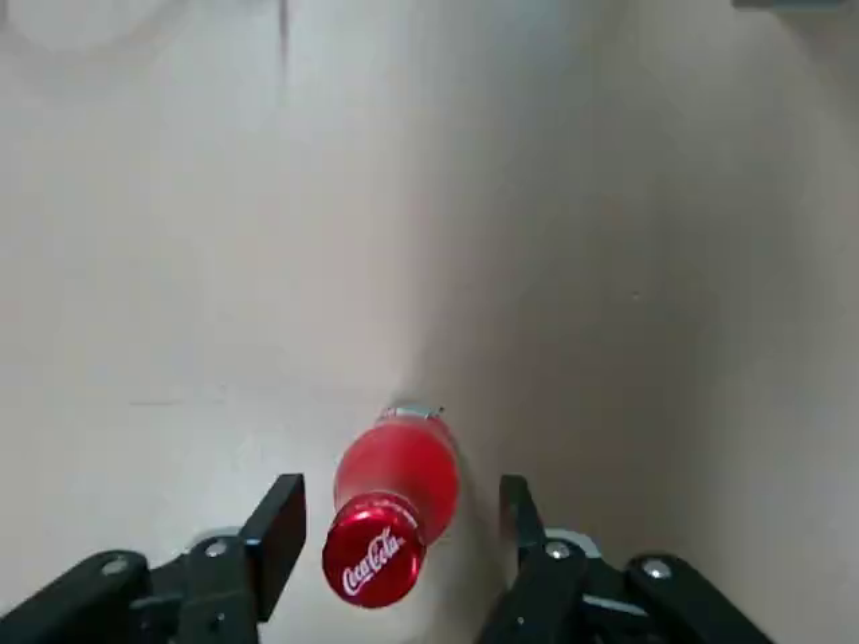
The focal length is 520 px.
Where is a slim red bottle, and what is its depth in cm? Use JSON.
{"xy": [395, 482], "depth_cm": 15.7}
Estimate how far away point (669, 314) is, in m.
0.32
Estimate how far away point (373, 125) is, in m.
0.33
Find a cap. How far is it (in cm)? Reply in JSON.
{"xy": [373, 550], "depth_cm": 13.8}
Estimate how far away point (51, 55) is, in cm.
33.9
